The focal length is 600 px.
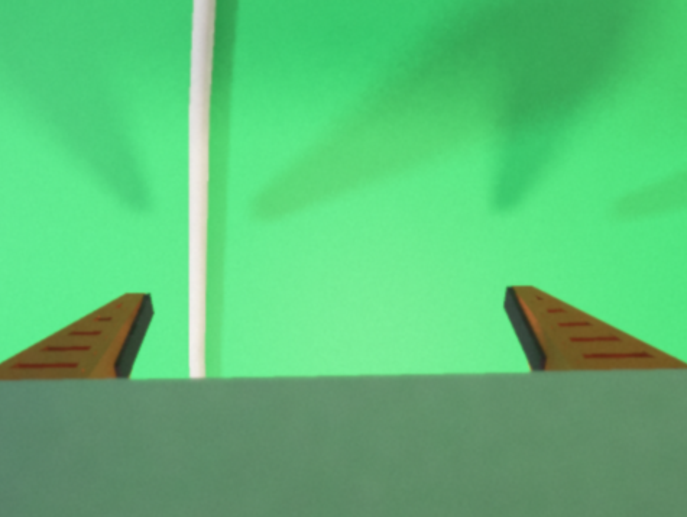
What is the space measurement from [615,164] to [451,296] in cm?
5.0

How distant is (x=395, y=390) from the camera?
0.244 feet

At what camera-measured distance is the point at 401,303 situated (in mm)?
160

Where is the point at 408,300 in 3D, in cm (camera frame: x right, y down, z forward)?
(1.7, 1.1, 16.0)

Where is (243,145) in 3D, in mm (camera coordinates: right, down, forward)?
(-23, -26, 135)

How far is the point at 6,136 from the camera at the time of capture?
132mm

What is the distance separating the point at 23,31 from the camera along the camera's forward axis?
0.393ft

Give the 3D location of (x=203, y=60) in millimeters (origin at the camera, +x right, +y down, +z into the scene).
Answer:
(-29, -41, 120)

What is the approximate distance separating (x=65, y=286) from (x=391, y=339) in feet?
0.290

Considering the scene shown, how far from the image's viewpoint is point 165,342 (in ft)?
0.545

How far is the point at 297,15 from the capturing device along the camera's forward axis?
0.392 ft

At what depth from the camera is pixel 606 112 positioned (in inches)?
5.21

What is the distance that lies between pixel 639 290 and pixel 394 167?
0.074 meters

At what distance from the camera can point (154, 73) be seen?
0.125 metres

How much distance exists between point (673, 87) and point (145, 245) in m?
0.126

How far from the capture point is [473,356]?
0.560 ft
